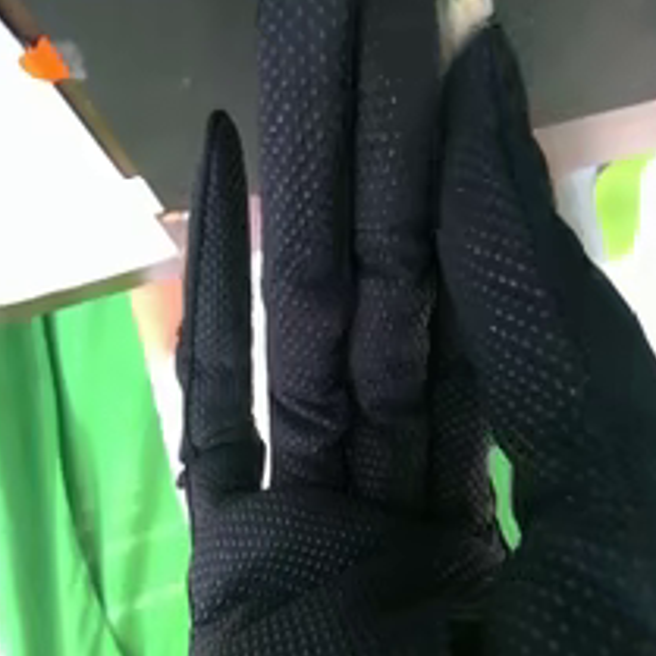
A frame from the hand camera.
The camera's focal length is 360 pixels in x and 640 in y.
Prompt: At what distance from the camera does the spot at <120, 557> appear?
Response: ~117.8 cm

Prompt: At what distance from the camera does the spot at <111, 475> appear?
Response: ~117.7 cm

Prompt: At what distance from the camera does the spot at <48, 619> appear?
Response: ~112.8 cm

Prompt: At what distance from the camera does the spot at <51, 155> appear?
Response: ~15.7 cm

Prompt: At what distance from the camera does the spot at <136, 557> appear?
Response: ~118.7 cm

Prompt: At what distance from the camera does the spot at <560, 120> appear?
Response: ~27.6 cm

